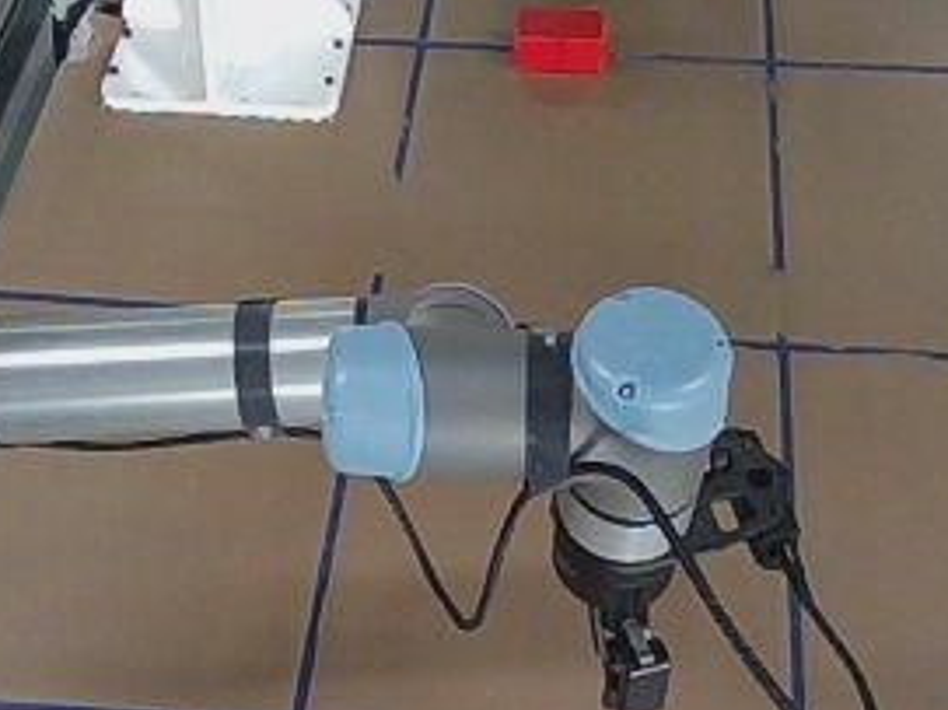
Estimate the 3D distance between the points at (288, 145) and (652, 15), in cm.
45.3
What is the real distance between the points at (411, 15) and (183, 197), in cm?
36.1
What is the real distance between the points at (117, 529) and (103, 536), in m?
0.013
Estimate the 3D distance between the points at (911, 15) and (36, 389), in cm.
114.7
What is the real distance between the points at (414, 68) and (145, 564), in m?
0.647
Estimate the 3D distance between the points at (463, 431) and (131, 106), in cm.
96.3
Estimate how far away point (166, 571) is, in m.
1.101
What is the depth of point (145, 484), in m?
1.152
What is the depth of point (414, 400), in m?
0.602
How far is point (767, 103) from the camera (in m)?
1.433
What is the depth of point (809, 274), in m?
1.290
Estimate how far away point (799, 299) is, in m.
1.267
